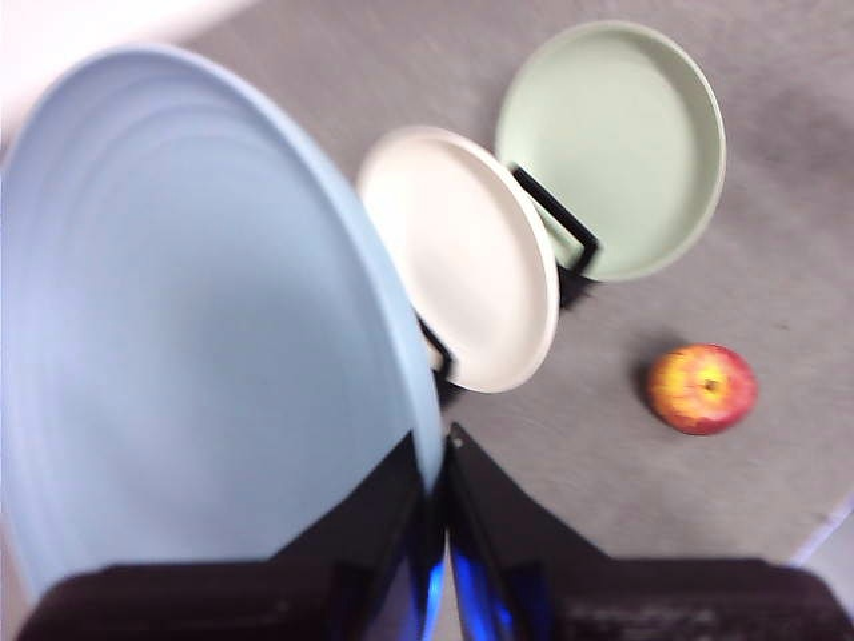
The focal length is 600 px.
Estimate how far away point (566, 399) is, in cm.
52.0
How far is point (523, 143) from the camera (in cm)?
54.2
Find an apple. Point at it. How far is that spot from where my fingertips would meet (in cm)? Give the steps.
Where the fingertips would meet: at (436, 443), depth ≈ 13.3 cm
Apple: at (699, 387), depth ≈ 46.5 cm
Ahead = object depth - fingertip depth = 46.5 - 13.3 = 33.2 cm
Right of the fingertips ≈ 20.1 cm
Down from the fingertips ≈ 2.4 cm
Distance = √(ahead² + right² + down²) = √(33.2² + 20.1² + 2.4²) = 38.9 cm
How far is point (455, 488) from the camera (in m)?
0.102
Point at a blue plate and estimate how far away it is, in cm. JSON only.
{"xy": [202, 334], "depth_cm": 17.7}
